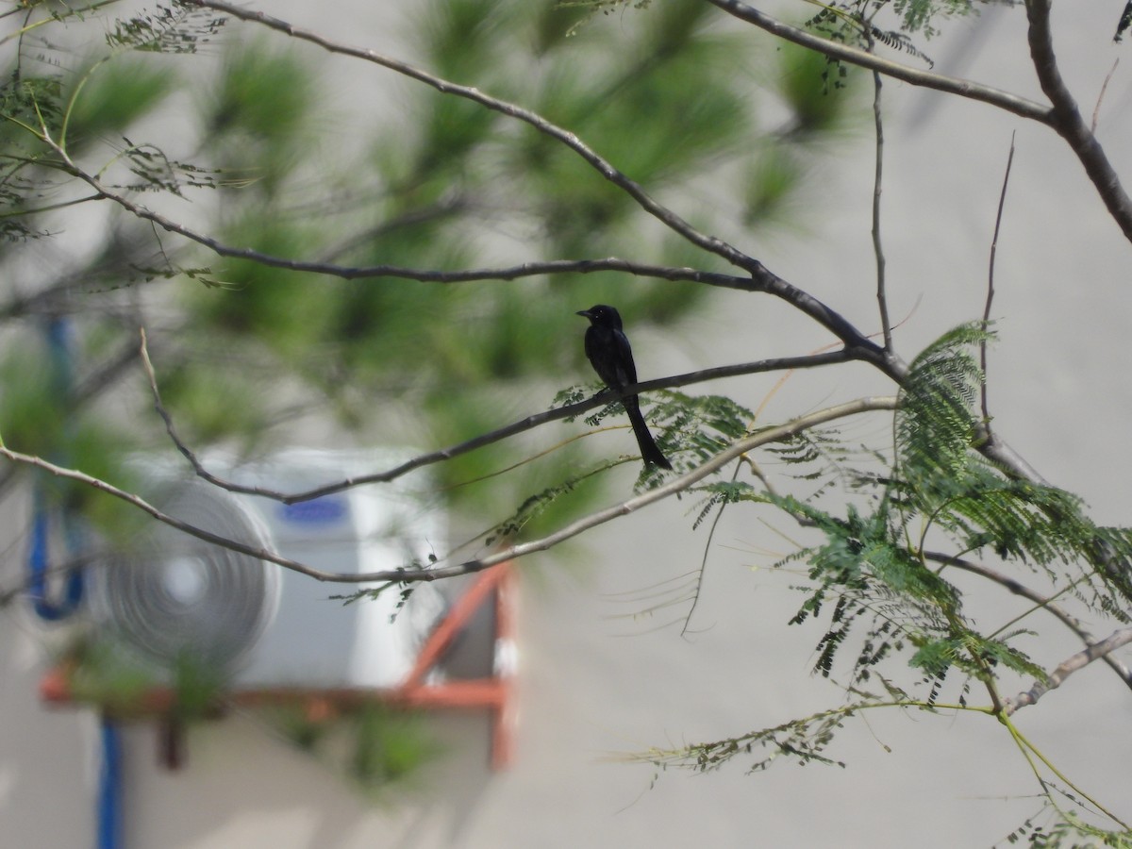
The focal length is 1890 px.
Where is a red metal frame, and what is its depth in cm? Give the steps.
Location: (400, 695)
Edge pixels: (46, 702), (511, 661)
Apparent span = √((511 - 46)² + (702 - 661)²) = 467 px
Actual span ≈ 114.4 cm
Distance from the camera = focal length · actual span / apparent span = 1890 · 114.4 / 467 = 463.0 cm
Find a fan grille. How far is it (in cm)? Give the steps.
Location: (189, 587)
Edge pixels: (135, 652), (248, 511)
Apparent span = √((248 - 135)² + (652 - 511)²) = 181 px
Actual span ≈ 41.2 cm
Distance from the camera = focal length · actual span / apparent span = 1890 · 41.2 / 181 = 430.2 cm
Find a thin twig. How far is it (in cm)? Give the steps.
Location: (990, 282)
Edge pixels: (986, 431), (1011, 132)
Apparent span = √((1011 - 986)² + (431 - 132)²) = 300 px
Actual span ≈ 44.8 cm
Distance from the camera = focal length · actual span / apparent span = 1890 · 44.8 / 300 = 282.2 cm
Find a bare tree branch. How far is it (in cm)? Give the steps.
Location: (486, 436)
Edge pixels: (191, 464), (848, 357)
Apparent span = √((848 - 191)² + (464 - 357)²) = 666 px
Actual span ≈ 103.5 cm
Distance from the camera = focal length · actual span / apparent span = 1890 · 103.5 / 666 = 293.7 cm
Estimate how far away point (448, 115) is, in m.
4.08
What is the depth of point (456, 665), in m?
5.01
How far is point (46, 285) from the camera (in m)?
4.05
